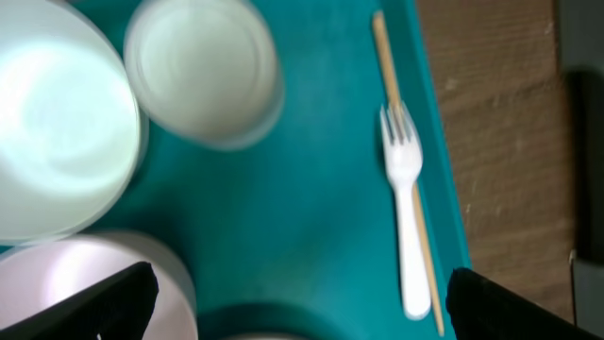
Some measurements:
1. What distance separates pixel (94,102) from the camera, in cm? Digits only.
18.4
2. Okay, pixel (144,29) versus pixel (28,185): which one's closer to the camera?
pixel (144,29)
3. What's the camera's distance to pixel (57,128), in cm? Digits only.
18.4
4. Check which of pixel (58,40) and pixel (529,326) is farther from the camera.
pixel (58,40)
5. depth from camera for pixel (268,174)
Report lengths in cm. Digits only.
21.0
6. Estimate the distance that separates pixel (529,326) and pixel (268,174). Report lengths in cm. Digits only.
16.6
